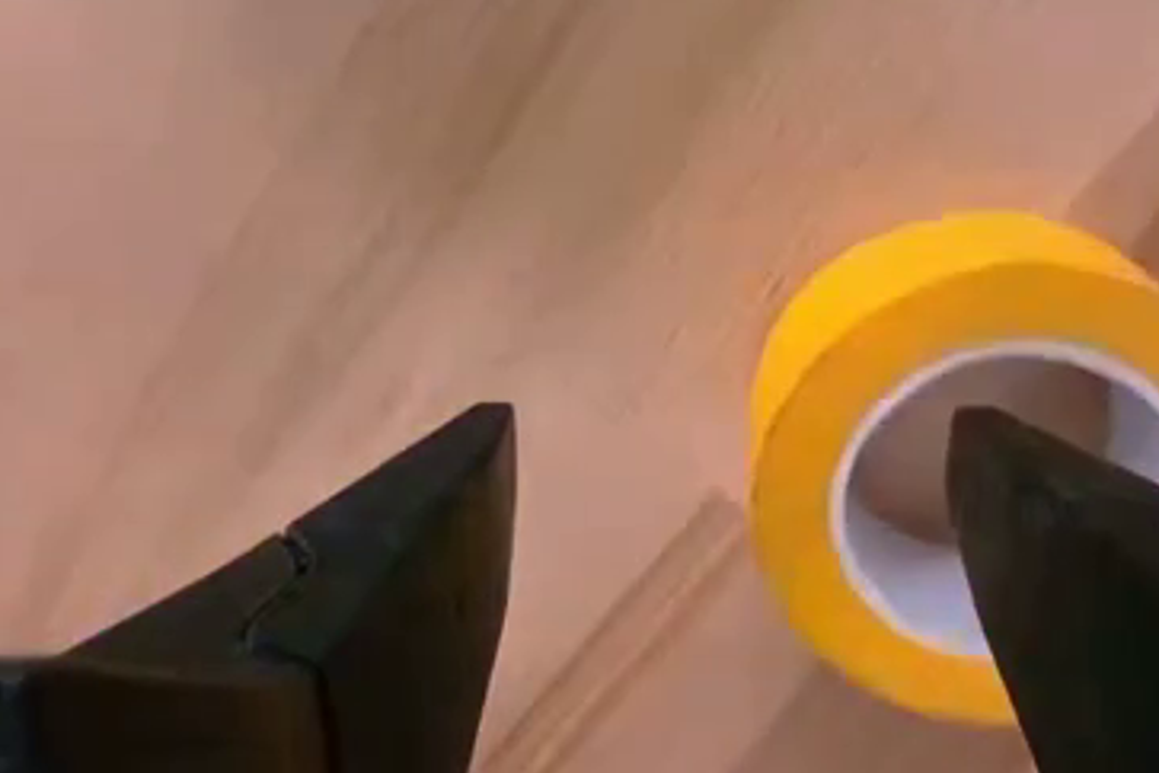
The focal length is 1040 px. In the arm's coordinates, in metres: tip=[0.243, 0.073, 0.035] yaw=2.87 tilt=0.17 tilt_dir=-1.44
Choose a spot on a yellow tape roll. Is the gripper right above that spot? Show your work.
Yellow tape roll: at (988, 285)
Spot straight below the gripper: (734, 402)
Offset right in the picture ≈ 0.028 m
Offset up in the picture ≈ 0.019 m
Picture right, in the arm's axes = (cos(yaw), sin(yaw)) = (cos(2.87), sin(2.87)) = (-0.963, 0.268)
Picture up, in the arm's axes = (-sin(yaw), cos(yaw)) = (-0.268, -0.963)
Move = offset right × picture right + offset up × picture up = 0.028 × (-0.963, 0.268) + 0.019 × (-0.268, -0.963) = (-0.032, -0.011) m
Goal = tip + move = (0.243, 0.073) + (-0.032, -0.011) = (0.211, 0.062) m
Distance to move = √((-0.032)² + (-0.011)²) = 0.034 m
Lined up (within 0.02 m)? 0.034 ≥ 0.02, so no
